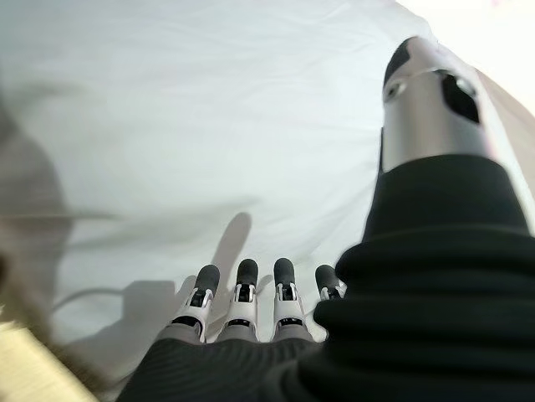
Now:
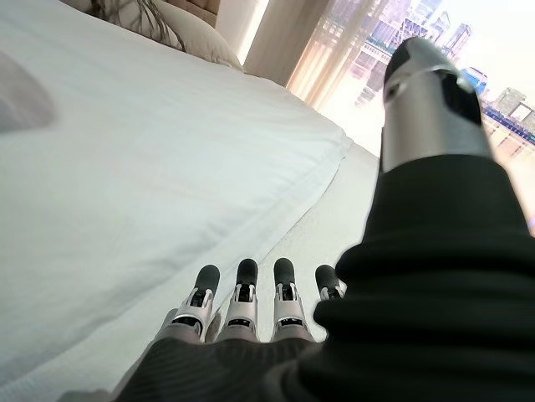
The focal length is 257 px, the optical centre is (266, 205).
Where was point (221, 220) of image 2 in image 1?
[332, 131]
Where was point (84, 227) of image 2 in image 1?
[213, 134]
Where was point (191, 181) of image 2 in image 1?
[293, 87]
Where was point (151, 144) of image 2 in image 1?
[246, 45]
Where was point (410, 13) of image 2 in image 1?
out of view
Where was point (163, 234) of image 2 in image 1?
[283, 143]
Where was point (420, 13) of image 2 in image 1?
out of view
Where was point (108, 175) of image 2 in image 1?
[218, 80]
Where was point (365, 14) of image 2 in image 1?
out of view
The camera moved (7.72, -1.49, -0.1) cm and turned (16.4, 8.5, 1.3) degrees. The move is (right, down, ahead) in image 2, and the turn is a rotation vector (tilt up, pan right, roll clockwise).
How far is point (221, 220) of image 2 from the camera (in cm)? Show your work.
Same point in image 1: (332, 131)
Lens distortion: small
Corrected for the turn = (332, 131) rotated by (-16.4, -8.5, -1.3) degrees = (290, 207)
Shift in x = 290 − 221 = 69 px
Pixels from centre = 290 − 266 = 24 px
Depth = (focal length × move right − pixels from centre × move ahead) / shift = (257 × 7.72 − 24 × (-0.1)) / 69 = (1984.04 − (-2.4)) / 69 = 1986.44 / 69 = 28.8 cm
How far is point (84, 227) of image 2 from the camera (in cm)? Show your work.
Same point in image 1: (213, 134)
Lens distortion: small
Corrected for the turn = (213, 134) rotated by (-16.4, -8.5, -1.3) degrees = (173, 210)
Shift in x = 173 − 84 = 89 px
Pixels from centre = 173 − 266 = -93 px
Depth = (focal length × move right − pixels from centre × move ahead) / shift = (257 × 7.72 − (-93) × (-0.1)) / 89 = (1984.04 − 9.3) / 89 = 1974.74 / 89 = 22.2 cm
